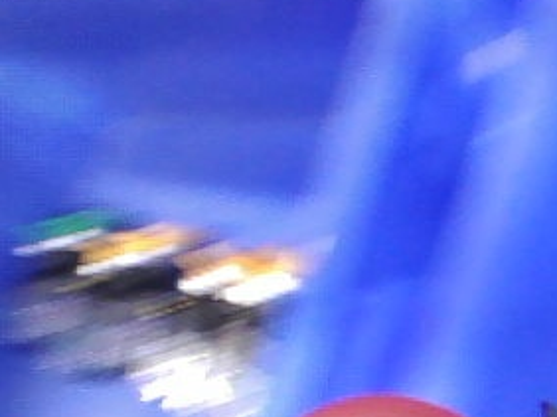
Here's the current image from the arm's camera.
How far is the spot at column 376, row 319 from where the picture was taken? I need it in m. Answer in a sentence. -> The distance between the lens and the spot at column 376, row 319 is 0.27 m.
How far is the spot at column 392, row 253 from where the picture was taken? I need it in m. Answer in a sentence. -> The distance between the lens and the spot at column 392, row 253 is 0.28 m.
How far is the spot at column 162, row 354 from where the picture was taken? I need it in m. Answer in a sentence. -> The distance between the lens and the spot at column 162, row 354 is 0.50 m.
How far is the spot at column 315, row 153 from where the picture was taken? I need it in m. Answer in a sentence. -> The distance between the lens and the spot at column 315, row 153 is 0.52 m.
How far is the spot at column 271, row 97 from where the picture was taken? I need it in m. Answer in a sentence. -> The distance between the lens and the spot at column 271, row 97 is 0.51 m.
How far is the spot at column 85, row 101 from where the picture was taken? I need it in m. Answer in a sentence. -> The distance between the lens and the spot at column 85, row 101 is 0.64 m.
